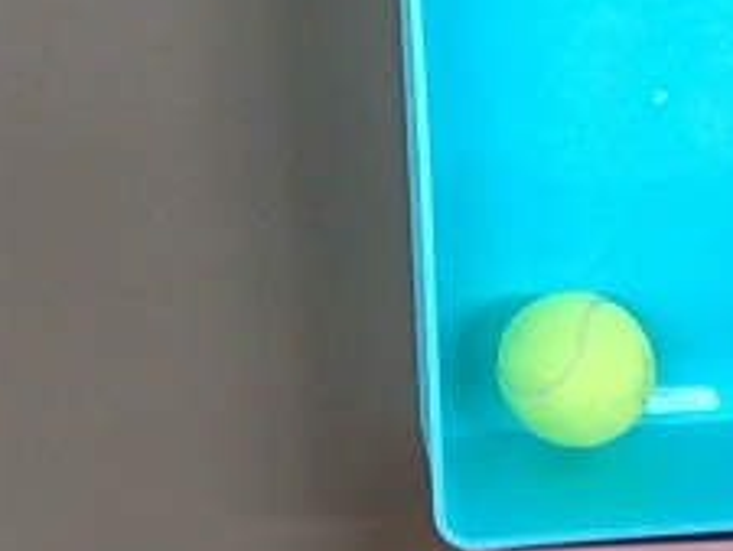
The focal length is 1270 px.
Input: Which way should I slide the crop box to centre the yellow-green tennis ball, left or right?
Output: Right
Input: For a person standing where the camera is and facing the same way, which hand, left or right, is nearer to the blue bin @ (721, 47)?
Output: Right
